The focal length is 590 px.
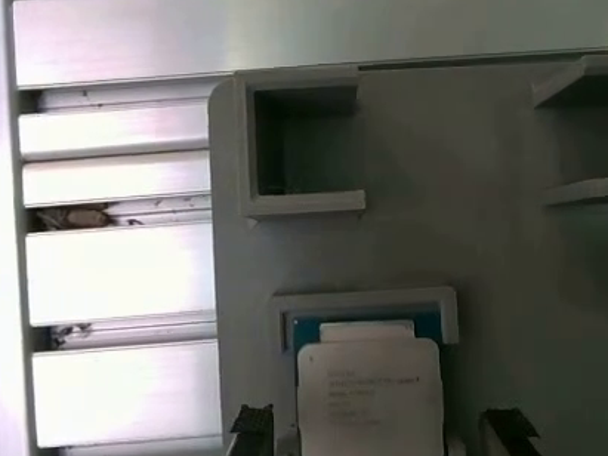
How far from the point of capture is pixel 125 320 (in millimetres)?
202

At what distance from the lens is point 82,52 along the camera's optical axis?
0.200 metres

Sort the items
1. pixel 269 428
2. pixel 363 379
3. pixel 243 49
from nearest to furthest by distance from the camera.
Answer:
1. pixel 269 428
2. pixel 363 379
3. pixel 243 49

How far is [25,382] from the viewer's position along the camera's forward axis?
0.660ft

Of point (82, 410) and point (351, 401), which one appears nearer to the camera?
point (351, 401)

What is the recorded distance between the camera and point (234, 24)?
198 millimetres

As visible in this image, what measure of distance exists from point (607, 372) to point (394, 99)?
0.114 meters

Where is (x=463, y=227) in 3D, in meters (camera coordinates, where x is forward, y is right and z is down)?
(0.188, 0.052, 0.000)

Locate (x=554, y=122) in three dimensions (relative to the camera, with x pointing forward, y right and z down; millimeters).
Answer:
(187, 83, -35)

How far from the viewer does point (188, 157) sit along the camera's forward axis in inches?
7.83

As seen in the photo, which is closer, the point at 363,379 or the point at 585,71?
the point at 585,71

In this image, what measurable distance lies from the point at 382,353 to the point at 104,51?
135mm

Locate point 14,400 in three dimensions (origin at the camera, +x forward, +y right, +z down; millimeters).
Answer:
(201, -96, 57)

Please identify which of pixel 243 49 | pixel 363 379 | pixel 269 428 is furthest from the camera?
pixel 243 49

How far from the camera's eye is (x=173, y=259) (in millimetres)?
199

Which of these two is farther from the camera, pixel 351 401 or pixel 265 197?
pixel 351 401

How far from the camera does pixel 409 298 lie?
177mm

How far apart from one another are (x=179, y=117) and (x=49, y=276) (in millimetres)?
68

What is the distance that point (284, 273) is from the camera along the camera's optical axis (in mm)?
191

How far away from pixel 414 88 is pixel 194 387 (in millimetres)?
123

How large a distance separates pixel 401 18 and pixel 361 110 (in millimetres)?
36

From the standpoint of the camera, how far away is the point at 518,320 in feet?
0.617

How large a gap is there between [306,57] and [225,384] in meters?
0.111
